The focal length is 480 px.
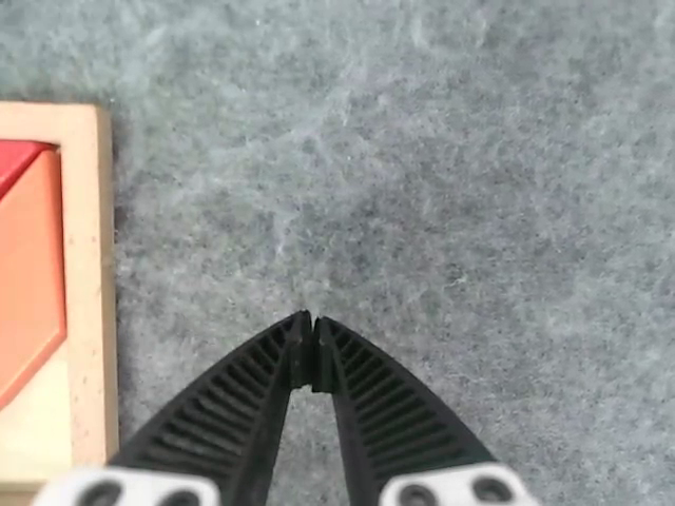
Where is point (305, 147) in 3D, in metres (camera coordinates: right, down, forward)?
(-0.008, -0.028, 0.136)

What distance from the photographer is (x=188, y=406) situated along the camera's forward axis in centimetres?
9.4

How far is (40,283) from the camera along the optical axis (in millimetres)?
128

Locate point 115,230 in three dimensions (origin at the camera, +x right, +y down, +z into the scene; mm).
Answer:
(-62, -5, 137)

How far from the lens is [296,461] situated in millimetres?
144

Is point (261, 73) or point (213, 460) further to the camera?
point (261, 73)

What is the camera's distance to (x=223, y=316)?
0.140m

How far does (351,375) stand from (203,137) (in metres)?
0.078

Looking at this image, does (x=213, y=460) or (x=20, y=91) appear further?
(x=20, y=91)

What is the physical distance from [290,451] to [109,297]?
0.227 ft

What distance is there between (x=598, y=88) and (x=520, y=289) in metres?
0.061

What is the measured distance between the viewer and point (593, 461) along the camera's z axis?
14.6 cm

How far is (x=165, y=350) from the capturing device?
0.141 m

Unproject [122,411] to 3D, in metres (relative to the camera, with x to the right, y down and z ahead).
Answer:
(-0.062, 0.049, 0.143)

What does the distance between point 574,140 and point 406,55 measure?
2.12 inches

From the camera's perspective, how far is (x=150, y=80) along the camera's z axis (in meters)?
0.134

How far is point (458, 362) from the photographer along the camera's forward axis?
143mm

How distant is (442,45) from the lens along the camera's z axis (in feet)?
0.441

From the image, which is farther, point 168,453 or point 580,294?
point 580,294

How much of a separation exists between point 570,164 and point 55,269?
14.5 cm

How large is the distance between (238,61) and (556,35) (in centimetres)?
8.9
